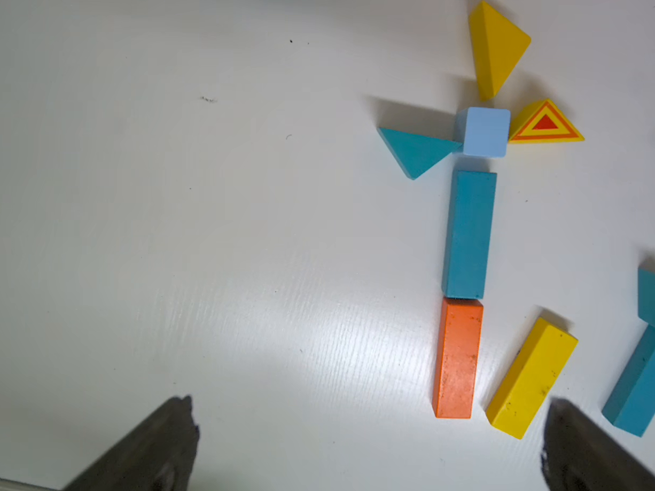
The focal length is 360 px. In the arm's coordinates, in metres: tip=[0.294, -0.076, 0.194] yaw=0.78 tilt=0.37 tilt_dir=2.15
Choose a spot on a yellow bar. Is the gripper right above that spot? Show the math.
Yellow bar: pixel (546, 350)
Spot straight below the gripper: (351, 257)
Error right in the picture: about 0.152 m
Error up in the picture: about -0.069 m
Picture right, in the arm's axes = (cos(yaw), sin(yaw)) = (cos(0.78), sin(0.78)) = (0.711, 0.703)
Picture up, in the arm's axes = (-sin(yaw), cos(yaw)) = (-0.703, 0.711)
Move = error right * picture right + error up * picture up = 0.152 * (0.711, 0.703) + (-0.069) * (-0.703, 0.711) = (0.157, 0.058) m
Target = tip + move = (0.294, -0.076) + (0.157, 0.058) = (0.451, -0.018) m
Length of the move = sqrt(0.157^2 + 0.058^2) = 0.167 m
Lined up (within 0.02 m)? 0.167 >= 0.02, so no
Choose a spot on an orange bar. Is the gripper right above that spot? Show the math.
Orange bar: pixel (461, 312)
Spot straight below the gripper: (351, 257)
Error right in the picture: about 0.082 m
Error up in the picture: about -0.038 m
Picture right, in the arm's axes = (cos(yaw), sin(yaw)) = (cos(0.78), sin(0.78)) = (0.711, 0.703)
Picture up, in the arm's axes = (-sin(yaw), cos(yaw)) = (-0.703, 0.711)
Move = error right * picture right + error up * picture up = 0.082 * (0.711, 0.703) + (-0.038) * (-0.703, 0.711) = (0.085, 0.031) m
Target = tip + move = (0.294, -0.076) + (0.085, 0.031) = (0.379, -0.045) m
Length of the move = sqrt(0.085^2 + 0.031^2) = 0.090 m
Lined up (within 0.02 m)? 0.090 >= 0.02, so no
